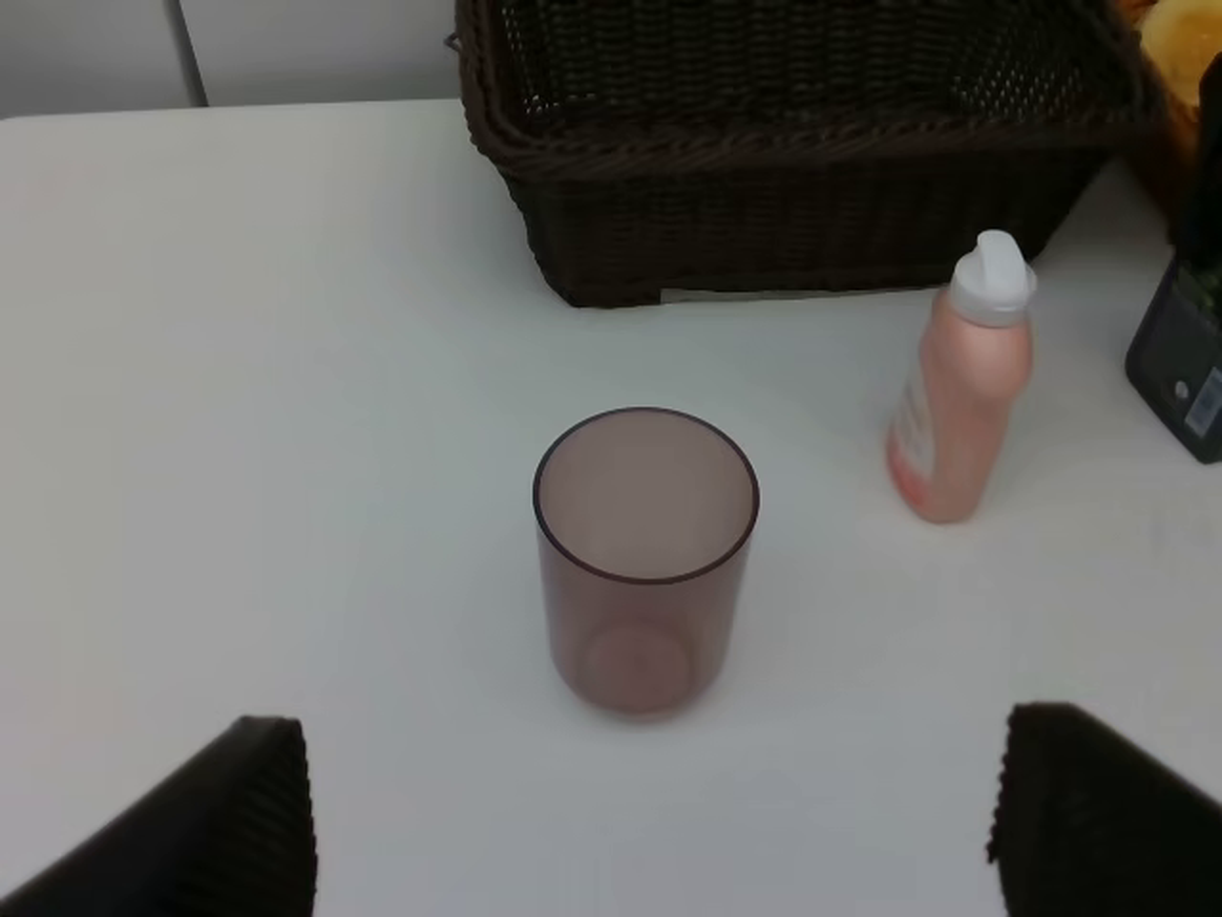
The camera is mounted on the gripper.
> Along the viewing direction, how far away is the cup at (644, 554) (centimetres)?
41 cm.
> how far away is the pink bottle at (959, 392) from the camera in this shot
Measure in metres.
Roughly 0.42 m.
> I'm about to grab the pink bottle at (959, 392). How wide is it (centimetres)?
Approximately 4 cm.
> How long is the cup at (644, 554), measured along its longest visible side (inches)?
Looks like 4 in.
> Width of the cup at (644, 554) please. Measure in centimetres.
6 cm wide.
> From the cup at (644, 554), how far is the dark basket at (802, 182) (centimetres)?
18 cm
